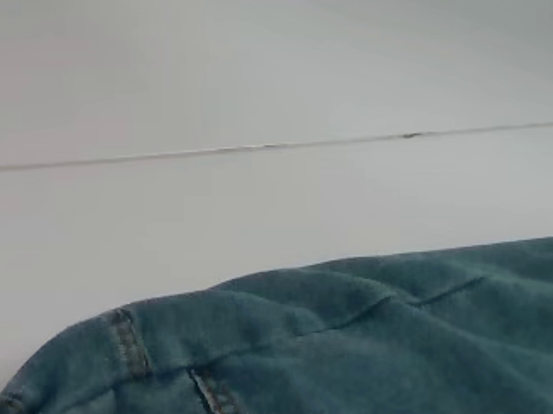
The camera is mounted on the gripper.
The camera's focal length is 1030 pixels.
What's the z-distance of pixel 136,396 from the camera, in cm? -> It's roughly 32.2 cm from the lens.
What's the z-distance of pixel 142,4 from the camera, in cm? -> It's roughly 76.2 cm from the lens.
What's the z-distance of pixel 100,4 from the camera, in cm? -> It's roughly 74.0 cm from the lens.
